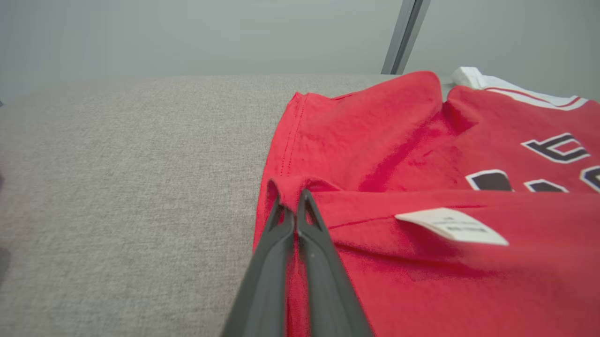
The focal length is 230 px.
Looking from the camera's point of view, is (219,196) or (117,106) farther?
(117,106)

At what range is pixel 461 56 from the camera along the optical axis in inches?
22.83

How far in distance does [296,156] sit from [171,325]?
0.385 ft

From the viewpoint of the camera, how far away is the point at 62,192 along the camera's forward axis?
0.139 m

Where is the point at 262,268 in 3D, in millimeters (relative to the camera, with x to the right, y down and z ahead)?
(-11, 25, 65)

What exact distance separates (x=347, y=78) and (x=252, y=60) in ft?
1.057

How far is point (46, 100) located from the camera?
0.228 meters

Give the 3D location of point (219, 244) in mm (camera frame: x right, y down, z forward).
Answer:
(-42, 34, 120)

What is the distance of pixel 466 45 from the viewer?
0.560 m

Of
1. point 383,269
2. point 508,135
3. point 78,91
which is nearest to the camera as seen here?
point 383,269

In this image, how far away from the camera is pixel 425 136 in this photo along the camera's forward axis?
0.181 meters

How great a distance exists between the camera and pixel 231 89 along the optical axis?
249mm

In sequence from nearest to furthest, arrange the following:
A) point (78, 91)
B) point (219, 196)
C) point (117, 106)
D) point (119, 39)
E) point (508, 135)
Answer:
point (219, 196)
point (508, 135)
point (117, 106)
point (78, 91)
point (119, 39)

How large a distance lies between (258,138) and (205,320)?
126 mm

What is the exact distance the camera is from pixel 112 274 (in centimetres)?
10.7

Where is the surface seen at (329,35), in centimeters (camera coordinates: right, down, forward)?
(6.6, -32.2, 50.2)

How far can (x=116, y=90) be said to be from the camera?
0.804 feet

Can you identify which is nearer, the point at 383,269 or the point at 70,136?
the point at 383,269

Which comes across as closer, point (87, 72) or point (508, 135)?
point (508, 135)

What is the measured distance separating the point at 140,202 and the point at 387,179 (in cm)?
15.5

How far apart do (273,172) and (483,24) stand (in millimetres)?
701

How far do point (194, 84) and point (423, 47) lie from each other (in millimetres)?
568

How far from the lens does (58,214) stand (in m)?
0.128
